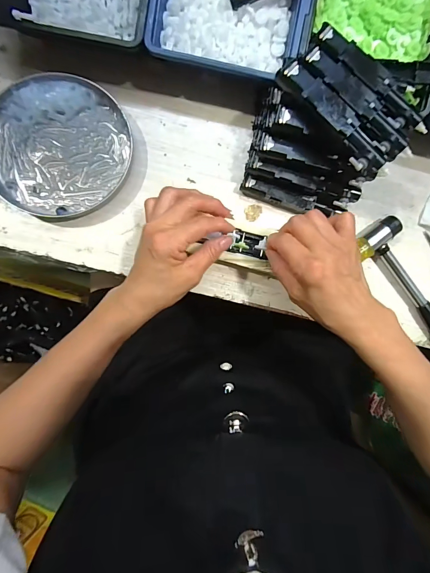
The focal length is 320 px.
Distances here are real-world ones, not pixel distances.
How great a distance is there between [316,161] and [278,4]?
16.8cm

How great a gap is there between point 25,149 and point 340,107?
1.048 feet

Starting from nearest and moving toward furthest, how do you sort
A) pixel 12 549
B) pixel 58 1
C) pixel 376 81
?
pixel 12 549 → pixel 376 81 → pixel 58 1

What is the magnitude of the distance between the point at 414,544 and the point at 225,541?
0.349 ft

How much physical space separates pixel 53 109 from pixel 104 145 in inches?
2.39

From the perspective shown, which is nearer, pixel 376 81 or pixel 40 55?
pixel 376 81

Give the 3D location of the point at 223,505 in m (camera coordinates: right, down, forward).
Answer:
(0.006, 0.135, 0.211)

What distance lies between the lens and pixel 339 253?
0.259m

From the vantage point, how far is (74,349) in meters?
0.298

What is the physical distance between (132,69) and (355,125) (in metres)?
0.247

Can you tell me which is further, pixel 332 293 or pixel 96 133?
pixel 96 133

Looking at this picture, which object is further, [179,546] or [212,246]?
[212,246]

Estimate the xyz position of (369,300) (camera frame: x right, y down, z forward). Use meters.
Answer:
(0.134, 0.012, 0.270)

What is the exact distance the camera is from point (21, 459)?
0.283 meters

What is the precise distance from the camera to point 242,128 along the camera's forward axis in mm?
352

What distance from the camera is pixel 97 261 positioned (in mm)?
350

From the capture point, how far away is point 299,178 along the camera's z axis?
314 millimetres

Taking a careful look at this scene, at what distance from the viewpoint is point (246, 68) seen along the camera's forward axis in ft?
0.985

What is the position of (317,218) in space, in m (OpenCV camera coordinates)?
(0.093, -0.061, 0.281)

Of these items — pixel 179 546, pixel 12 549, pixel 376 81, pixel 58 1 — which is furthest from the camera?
pixel 58 1

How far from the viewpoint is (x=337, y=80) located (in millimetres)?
257

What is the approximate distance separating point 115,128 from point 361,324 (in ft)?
1.048

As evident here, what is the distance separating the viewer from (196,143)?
35.2 centimetres
